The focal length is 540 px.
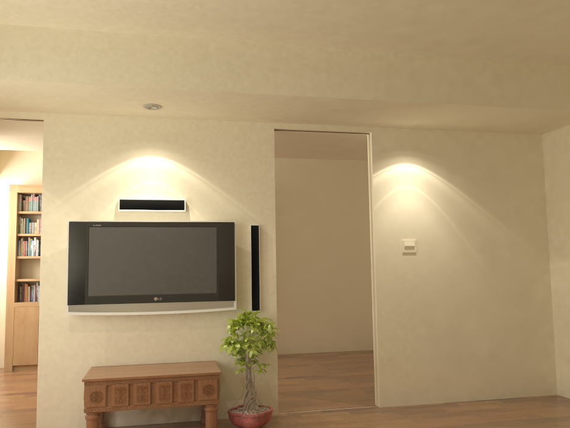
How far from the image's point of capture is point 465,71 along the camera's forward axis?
452 cm

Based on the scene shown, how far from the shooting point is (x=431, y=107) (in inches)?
178

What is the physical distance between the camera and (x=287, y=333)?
316 inches

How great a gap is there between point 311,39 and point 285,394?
11.3 ft

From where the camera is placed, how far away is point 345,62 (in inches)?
169

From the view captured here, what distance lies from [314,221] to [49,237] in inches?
180

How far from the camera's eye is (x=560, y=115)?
4864 millimetres

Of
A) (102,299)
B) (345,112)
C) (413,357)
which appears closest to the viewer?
(102,299)

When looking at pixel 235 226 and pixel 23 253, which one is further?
pixel 23 253

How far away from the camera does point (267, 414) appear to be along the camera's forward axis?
13.9 ft

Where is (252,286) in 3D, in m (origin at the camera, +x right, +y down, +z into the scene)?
(-0.29, 0.64, 4.69)

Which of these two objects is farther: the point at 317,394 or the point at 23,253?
the point at 23,253

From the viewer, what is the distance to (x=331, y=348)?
26.7ft

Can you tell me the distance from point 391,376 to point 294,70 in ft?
9.37

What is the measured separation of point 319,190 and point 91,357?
478cm

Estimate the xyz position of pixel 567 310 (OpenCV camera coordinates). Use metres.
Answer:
(2.71, 0.93, 5.16)

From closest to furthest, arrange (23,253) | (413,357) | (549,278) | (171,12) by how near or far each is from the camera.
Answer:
(171,12) < (413,357) < (549,278) < (23,253)

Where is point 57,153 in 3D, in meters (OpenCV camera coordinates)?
(-1.91, -0.51, 4.48)

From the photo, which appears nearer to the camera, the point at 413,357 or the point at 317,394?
the point at 413,357

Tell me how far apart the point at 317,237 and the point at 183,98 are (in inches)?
176

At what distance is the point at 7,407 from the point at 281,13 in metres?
4.35

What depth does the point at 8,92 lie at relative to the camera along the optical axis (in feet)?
13.0

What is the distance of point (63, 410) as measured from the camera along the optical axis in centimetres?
428
